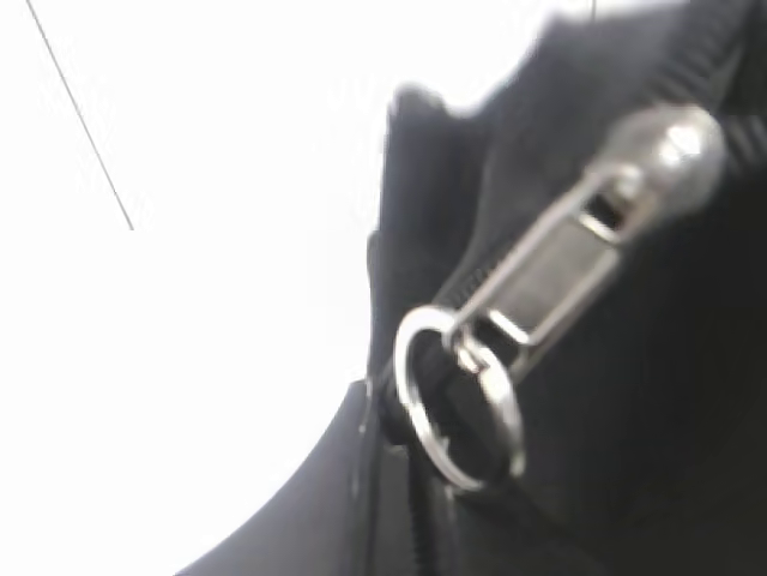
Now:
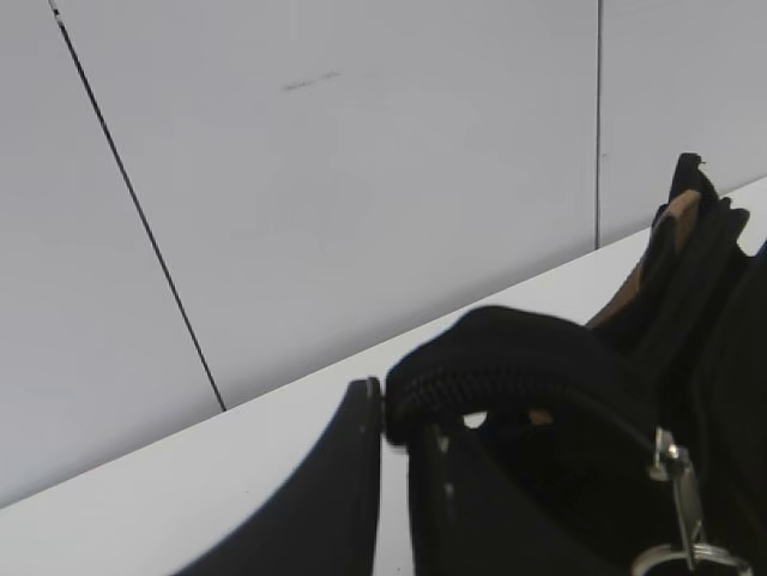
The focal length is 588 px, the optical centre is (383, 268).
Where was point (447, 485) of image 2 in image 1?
on the gripper
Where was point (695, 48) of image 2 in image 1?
out of view
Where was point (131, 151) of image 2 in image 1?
out of view
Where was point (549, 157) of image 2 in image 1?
out of view
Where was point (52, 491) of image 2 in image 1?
out of view
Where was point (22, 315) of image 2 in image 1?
out of view
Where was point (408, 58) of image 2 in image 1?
out of view
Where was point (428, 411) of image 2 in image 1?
on the gripper
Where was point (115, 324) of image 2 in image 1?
out of view
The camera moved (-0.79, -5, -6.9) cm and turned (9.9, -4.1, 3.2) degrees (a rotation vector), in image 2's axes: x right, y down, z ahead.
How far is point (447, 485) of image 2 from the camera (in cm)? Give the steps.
Same point in image 1: it moves with the camera, so can't triangulate
Depth by eye ≈ 8.1 cm
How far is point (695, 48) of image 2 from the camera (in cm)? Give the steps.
Same point in image 1: out of view, so can't triangulate
Depth by eye ≈ 52.8 cm
